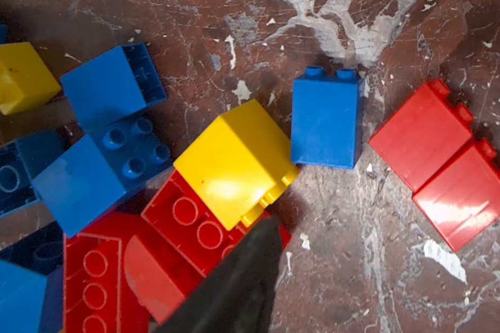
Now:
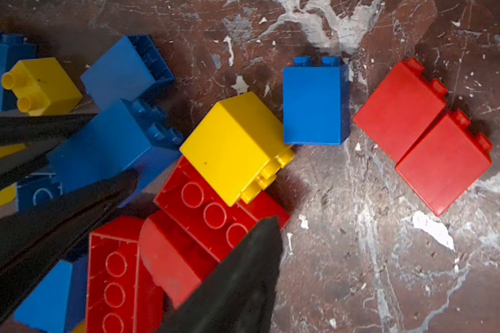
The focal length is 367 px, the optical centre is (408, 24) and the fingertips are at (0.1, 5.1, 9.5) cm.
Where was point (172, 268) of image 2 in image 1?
[159, 289]
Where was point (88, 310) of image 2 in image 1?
[65, 314]
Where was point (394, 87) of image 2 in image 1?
[417, 110]
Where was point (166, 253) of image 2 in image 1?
[152, 272]
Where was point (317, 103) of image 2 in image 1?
[330, 121]
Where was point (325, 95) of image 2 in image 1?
[339, 113]
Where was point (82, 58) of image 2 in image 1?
[60, 45]
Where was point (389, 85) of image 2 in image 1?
[411, 108]
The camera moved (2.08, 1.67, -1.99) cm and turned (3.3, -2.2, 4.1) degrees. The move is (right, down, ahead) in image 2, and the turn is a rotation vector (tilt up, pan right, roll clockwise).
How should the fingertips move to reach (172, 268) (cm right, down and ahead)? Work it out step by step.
Same point in image 1: (159, 289)
Lens distortion: small
Without the rotation = (159, 289) rotated by (-3.3, 2.2, -4.1) degrees = (189, 333)
Parallax in y = 333 - 268 = 65 px
Pixels from centre = 333 - 24 = 309 px
Depth = (focal length · move down - pixels from centre · move ahead) / parallax = (367 · 1.67 - 309 · (-1.99)) / 65 = (612.89 - (-614.91)) / 65 = 1227.8 / 65 = 18.9 cm
Right of the camera ≈ -12.2 cm
Down from the camera ≈ 11.8 cm
From the fingertips = (right, down, depth) - fingertips = (-12.2, 11.8, 18.9) - (0.1, 5.1, 9.5) = (-12.3, 6.7, 9.4) cm
Would the fingertips close on that exact spot? no
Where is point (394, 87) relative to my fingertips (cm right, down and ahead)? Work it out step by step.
Same point in image 1: (417, 110)
Lens distortion: small
Without the rotation = (417, 110) rotated by (-3.3, 2.2, -4.1) degrees = (438, 131)
Parallax in x = 438 - 394 = 44 px
Pixels from centre = 438 - 408 = 30 px
Depth = (focal length · move right - pixels from centre · move ahead) / parallax = (367 · 2.08 - 30 · (-1.99)) / 44 = (763.36 - (-59.7)) / 44 = 823.06 / 44 = 18.7 cm
Right of the camera ≈ -0.7 cm
Down from the camera ≈ 3.0 cm
From the fingertips = (right, down, depth) - fingertips = (-0.7, 3.0, 18.7) - (0.1, 5.1, 9.5) = (-0.8, -2.1, 9.2) cm
Would the fingertips close on that exact spot? no
